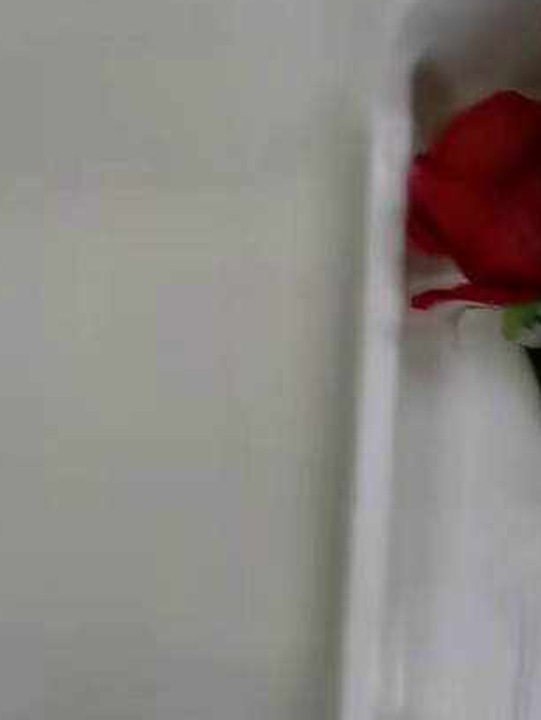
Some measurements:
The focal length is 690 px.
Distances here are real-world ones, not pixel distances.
I want to know how far point 39,331 is from point 125,540.
Answer:
~11.6 centimeters.
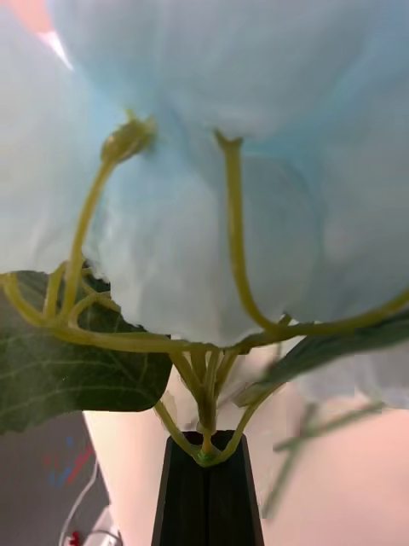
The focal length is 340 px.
I want to know how far point 277,395 is from point 42,472.
Answer:
~197.3 centimeters.
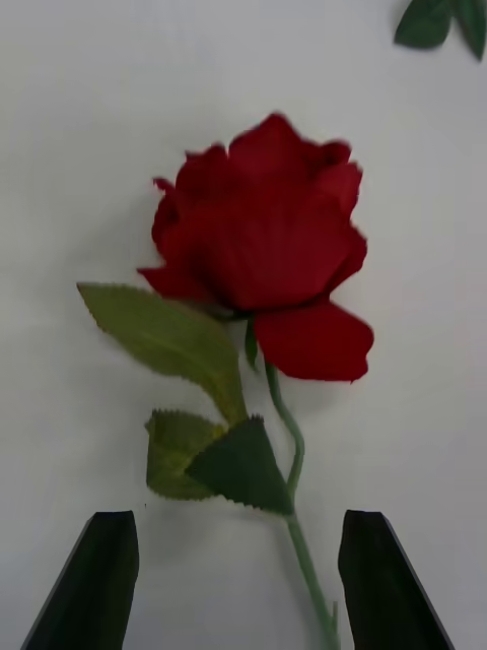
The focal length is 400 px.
I want to know how far point 390,261 is from the red rose near 267,244.
Answer:
~12.7 centimeters.
